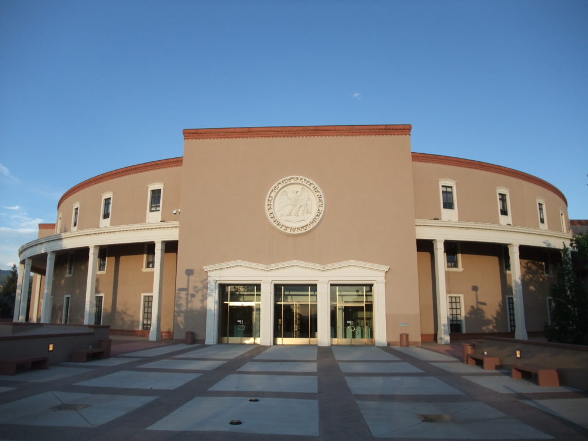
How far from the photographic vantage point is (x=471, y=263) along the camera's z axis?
2852 cm

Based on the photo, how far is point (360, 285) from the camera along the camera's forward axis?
80.2ft

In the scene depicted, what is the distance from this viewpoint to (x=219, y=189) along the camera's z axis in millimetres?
25969

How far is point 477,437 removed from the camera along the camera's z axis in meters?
7.56

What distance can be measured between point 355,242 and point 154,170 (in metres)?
15.4

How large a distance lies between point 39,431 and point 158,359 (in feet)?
33.3

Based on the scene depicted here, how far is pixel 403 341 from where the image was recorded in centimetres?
2306

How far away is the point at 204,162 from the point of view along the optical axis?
1041 inches

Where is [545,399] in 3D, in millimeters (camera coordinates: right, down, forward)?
(6063, 4307, 10406)

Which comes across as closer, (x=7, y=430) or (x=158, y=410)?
(x=7, y=430)

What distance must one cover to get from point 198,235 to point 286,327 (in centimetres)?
739

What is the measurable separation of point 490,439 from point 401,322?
16640 mm

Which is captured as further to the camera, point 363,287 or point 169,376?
point 363,287

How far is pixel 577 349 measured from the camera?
1152 centimetres

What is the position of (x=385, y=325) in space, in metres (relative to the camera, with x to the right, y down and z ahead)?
(4.98, 5.73, 23.62)

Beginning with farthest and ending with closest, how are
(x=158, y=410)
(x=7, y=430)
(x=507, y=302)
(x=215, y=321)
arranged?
1. (x=507, y=302)
2. (x=215, y=321)
3. (x=158, y=410)
4. (x=7, y=430)

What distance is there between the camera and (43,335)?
49.9 ft

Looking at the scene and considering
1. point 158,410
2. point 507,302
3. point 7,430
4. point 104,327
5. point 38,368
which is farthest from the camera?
point 507,302

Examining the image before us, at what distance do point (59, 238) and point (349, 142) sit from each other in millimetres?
21142

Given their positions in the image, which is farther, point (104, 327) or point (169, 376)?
point (104, 327)

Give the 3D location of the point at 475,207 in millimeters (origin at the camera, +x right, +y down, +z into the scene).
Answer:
(12234, -870, 29094)

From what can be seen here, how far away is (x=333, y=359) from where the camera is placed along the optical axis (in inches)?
699

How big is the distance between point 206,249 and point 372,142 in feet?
38.4
